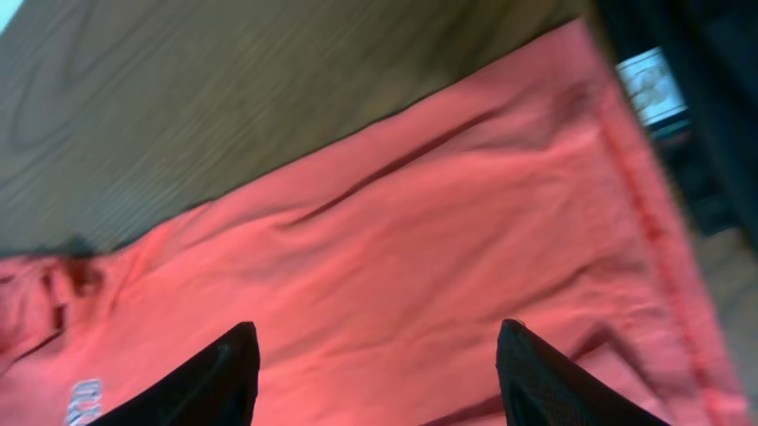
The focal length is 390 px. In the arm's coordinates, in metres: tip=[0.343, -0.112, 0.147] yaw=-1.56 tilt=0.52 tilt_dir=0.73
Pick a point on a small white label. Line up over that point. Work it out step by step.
Small white label: at (643, 70)
Where the gripper would land: (465, 257)
Offset right in the picture ≈ 0.092 m
Offset up in the picture ≈ 0.105 m
Picture right, in the arm's axes = (cos(yaw), sin(yaw)) = (cos(-1.56), sin(-1.56)) = (0.011, -1.000)
Picture up, in the arm's axes = (-sin(yaw), cos(yaw)) = (1.000, 0.011)
Move = offset right × picture right + offset up × picture up = 0.092 × (0.011, -1.000) + 0.105 × (1.000, 0.011) = (0.106, -0.091) m
New position = tip + move = (0.343, -0.112) + (0.106, -0.091) = (0.449, -0.203) m
Distance to move = √(0.106² + (-0.091)²) = 0.140 m
Lined up to begin with (within 0.02 m)? 0.140 ≥ 0.02, so no
